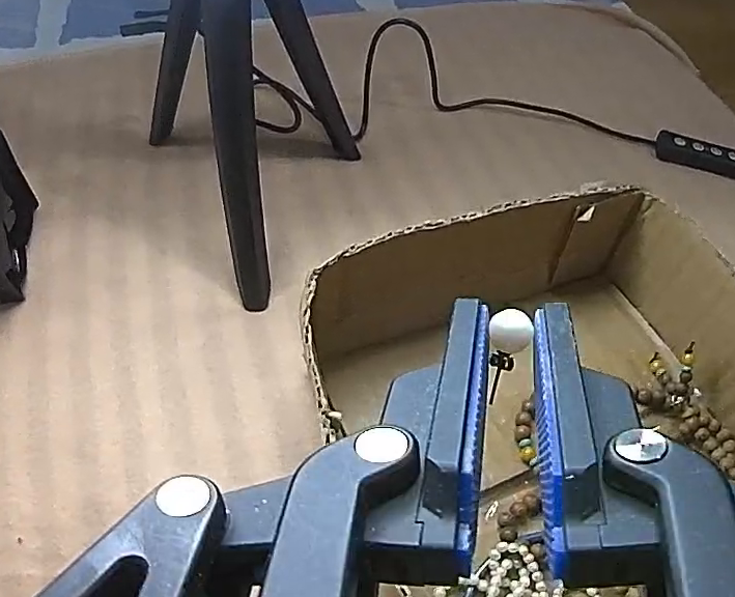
The z-distance from the camera to the point at (x=372, y=217) is 13 in.
Comparing the point at (x=126, y=283) with the point at (x=354, y=448), the object at greater depth is the point at (x=126, y=283).
The depth at the point at (x=194, y=378) is 11 in.
Seen from the camera, the point at (x=243, y=18) lies at a depth of 9 in.
Measured in 3D, the distance from the point at (x=354, y=448) to the point at (x=126, y=283) is 10 in.
In this image, the depth of the point at (x=181, y=125) is roughly 15 in.
